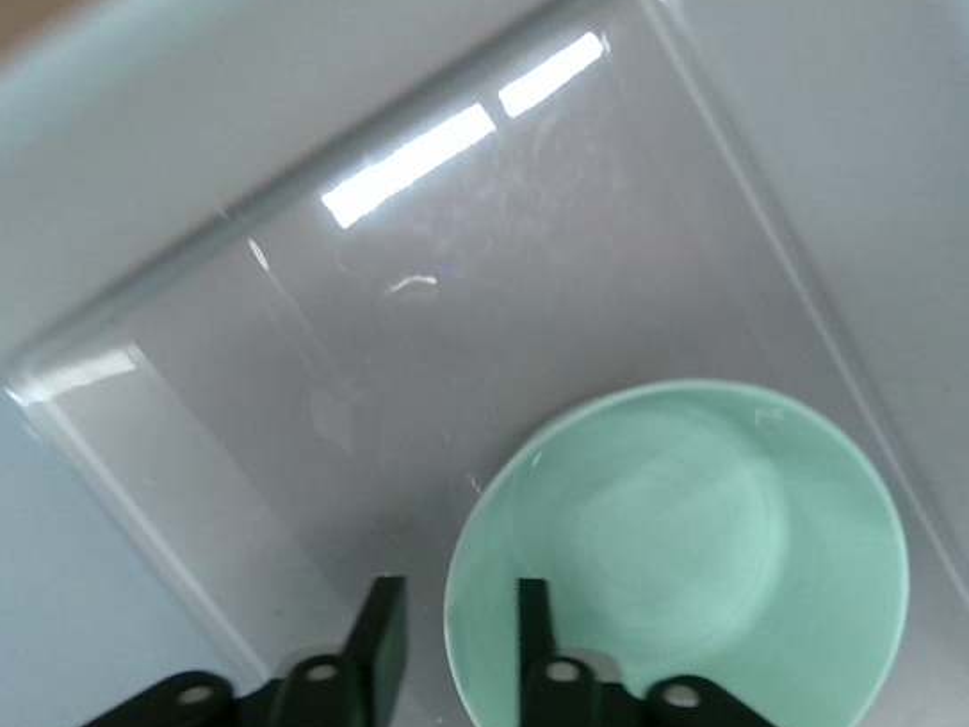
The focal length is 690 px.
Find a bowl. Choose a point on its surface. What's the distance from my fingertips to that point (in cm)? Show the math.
Where the fingertips would meet: pixel (460, 618), depth ≈ 16.4 cm
Bowl: pixel (695, 583), depth ≈ 21.5 cm
Forward = object depth - fingertip depth = 21.5 - 16.4 = 5.1 cm
Right of the fingertips ≈ 7.0 cm
Down from the fingertips ≈ 0.9 cm
Distance = √(forward² + right² + down²) = √(5.1² + 7.0² + 0.9²) = 8.7 cm
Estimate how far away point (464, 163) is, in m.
0.191
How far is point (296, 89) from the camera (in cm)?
18.5
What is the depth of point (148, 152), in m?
0.185
